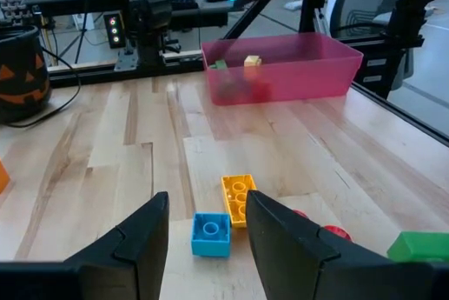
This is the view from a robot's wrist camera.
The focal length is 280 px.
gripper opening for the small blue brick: 3.2cm.
